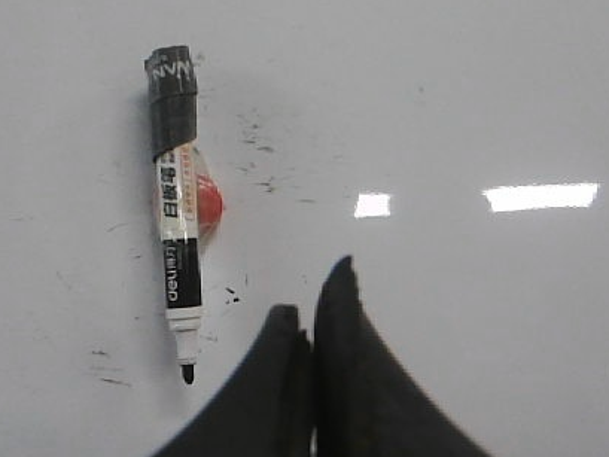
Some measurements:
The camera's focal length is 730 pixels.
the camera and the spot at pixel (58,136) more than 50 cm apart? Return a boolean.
False
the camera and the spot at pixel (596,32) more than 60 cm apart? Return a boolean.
False
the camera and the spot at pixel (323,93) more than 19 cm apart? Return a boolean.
True
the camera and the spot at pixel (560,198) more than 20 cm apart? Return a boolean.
True
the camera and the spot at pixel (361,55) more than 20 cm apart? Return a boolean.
True
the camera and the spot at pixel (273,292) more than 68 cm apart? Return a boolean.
False
